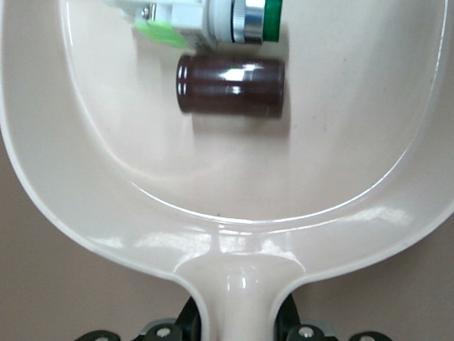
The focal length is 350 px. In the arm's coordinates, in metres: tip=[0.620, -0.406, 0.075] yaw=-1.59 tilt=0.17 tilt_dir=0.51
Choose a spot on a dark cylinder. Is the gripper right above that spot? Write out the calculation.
Dark cylinder: pixel (218, 85)
Where the gripper would land: (242, 318)
Offset right in the picture ≈ -0.014 m
Offset up in the picture ≈ 0.120 m
Picture right, in the arm's axes = (cos(yaw), sin(yaw)) = (cos(-1.59), sin(-1.59)) = (-0.019, -1.000)
Picture up, in the arm's axes = (-sin(yaw), cos(yaw)) = (1.000, -0.019)
Move = offset right * picture right + offset up * picture up = -0.014 * (-0.019, -1.000) + 0.120 * (1.000, -0.019) = (0.120, 0.012) m
Goal = tip + move = (0.620, -0.406) + (0.120, 0.012) = (0.740, -0.394) m
Distance to move = sqrt(0.120^2 + 0.012^2) = 0.121 m
Lined up (within 0.02 m)? 0.121 >= 0.02, so no
